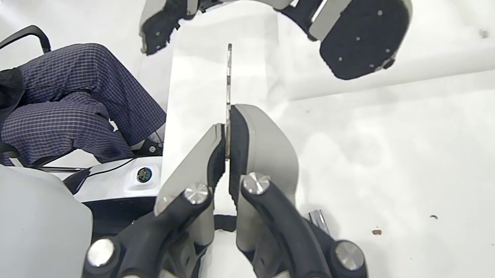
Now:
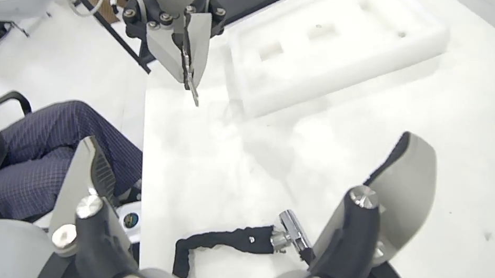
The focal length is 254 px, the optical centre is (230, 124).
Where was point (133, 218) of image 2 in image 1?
[146, 173]
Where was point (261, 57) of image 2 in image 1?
hidden
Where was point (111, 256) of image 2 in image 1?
on the gripper
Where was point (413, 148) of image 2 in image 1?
moved
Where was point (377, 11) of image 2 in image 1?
out of view
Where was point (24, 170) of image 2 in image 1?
[43, 112]
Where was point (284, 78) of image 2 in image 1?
hidden
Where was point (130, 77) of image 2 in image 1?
hidden
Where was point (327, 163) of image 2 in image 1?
[369, 166]
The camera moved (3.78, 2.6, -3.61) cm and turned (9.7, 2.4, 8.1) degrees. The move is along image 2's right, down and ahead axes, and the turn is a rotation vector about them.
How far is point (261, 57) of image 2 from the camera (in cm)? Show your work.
Match in image 1: hidden, so can't triangulate
Estimated depth: about 43.5 cm
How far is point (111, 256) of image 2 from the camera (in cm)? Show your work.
Match in image 1: it moves with the camera, so can't triangulate
Estimated depth: about 6.8 cm
